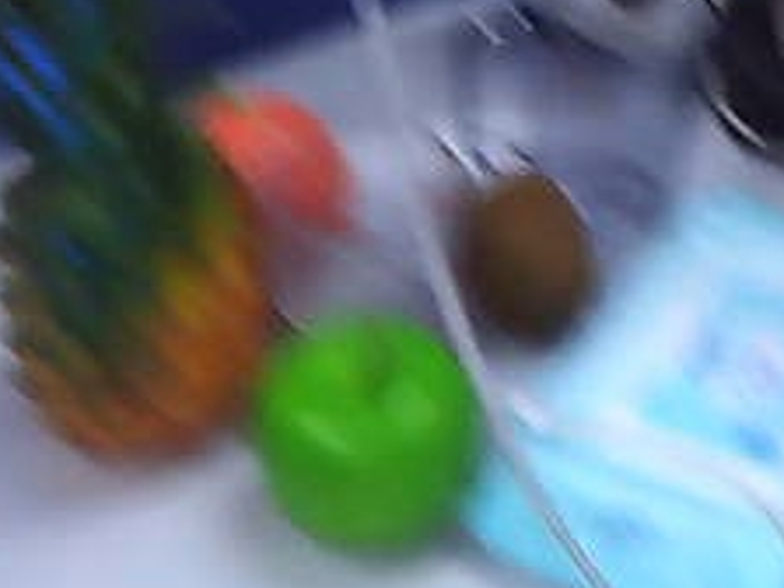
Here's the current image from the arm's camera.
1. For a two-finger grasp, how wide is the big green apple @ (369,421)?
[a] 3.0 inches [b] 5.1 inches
a
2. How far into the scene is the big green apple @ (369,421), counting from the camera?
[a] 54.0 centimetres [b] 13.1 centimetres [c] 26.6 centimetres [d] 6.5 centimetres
a
